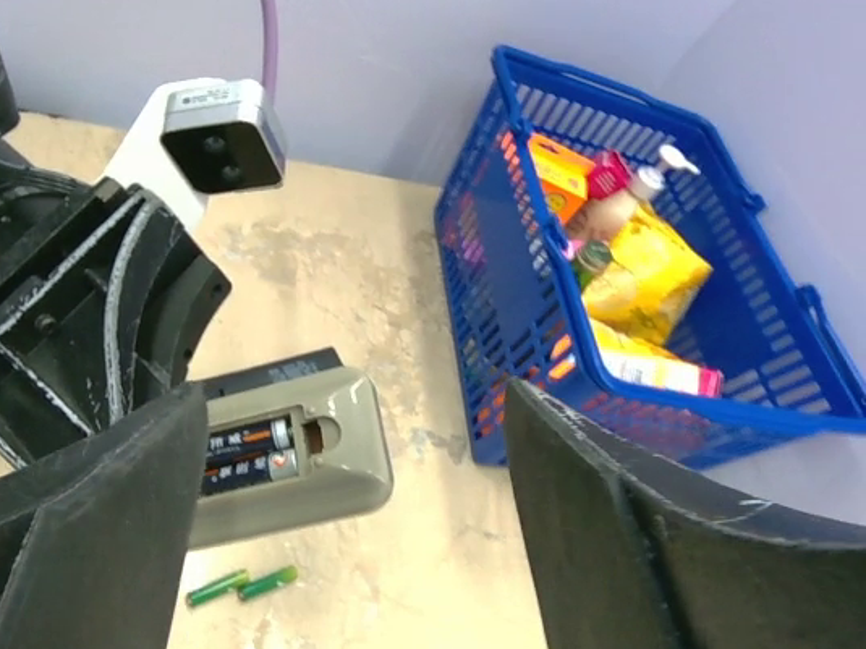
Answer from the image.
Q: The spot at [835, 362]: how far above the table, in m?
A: Relative to the table, the height of the spot at [835, 362] is 0.198 m.
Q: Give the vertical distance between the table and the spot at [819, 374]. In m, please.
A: Relative to the table, the height of the spot at [819, 374] is 0.185 m.
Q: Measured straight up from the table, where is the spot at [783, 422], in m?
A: Relative to the table, the height of the spot at [783, 422] is 0.203 m.
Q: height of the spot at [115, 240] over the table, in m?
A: Relative to the table, the height of the spot at [115, 240] is 0.286 m.
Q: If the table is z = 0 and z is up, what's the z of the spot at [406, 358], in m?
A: Relative to the table, the height of the spot at [406, 358] is 0.000 m.
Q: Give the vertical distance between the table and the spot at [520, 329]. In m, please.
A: The spot at [520, 329] is 0.123 m above the table.
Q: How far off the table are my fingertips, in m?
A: The tool tip's height over the table is 0.353 m.
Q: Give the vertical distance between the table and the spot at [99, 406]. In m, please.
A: Relative to the table, the height of the spot at [99, 406] is 0.265 m.
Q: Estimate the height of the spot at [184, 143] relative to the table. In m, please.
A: Measured up from the table, the spot at [184, 143] is at 0.301 m.
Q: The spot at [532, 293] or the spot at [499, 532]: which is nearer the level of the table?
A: Of the spot at [532, 293] and the spot at [499, 532], the spot at [499, 532] is lower.
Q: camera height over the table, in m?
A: The lens's height over the table is 0.476 m.
